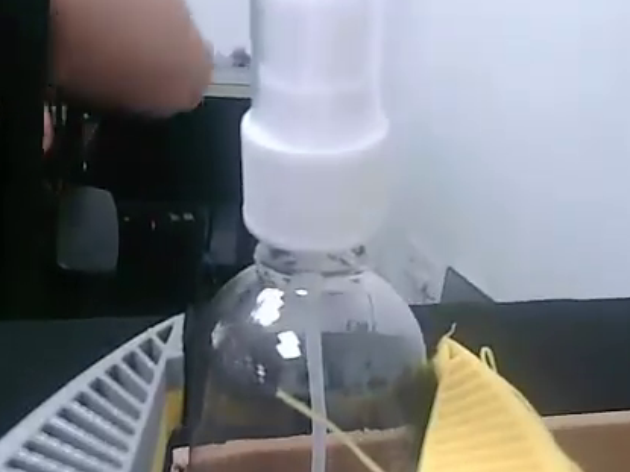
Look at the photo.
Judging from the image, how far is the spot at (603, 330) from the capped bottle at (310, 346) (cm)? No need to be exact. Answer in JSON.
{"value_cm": 33}
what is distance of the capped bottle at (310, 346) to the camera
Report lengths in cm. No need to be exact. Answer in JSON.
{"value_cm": 11}
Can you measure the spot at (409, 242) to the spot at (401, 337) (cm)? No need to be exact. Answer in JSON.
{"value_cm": 119}
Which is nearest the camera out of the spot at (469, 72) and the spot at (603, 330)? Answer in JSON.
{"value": "spot at (603, 330)"}
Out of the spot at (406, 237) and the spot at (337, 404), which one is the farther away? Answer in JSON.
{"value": "spot at (406, 237)"}
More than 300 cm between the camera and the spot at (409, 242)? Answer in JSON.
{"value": false}
